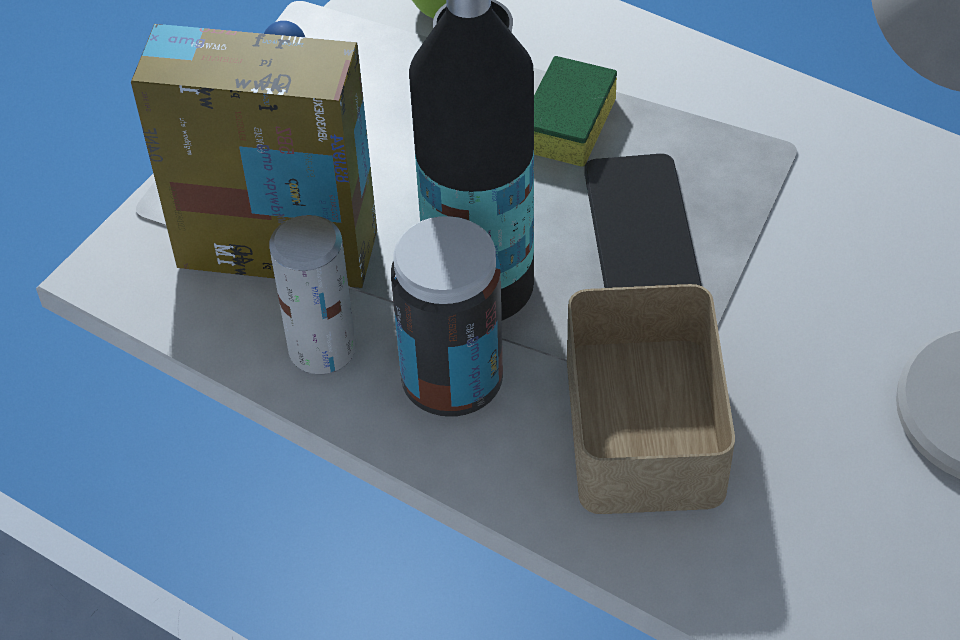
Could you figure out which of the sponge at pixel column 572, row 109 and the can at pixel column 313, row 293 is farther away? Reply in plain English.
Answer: The sponge is deeper.
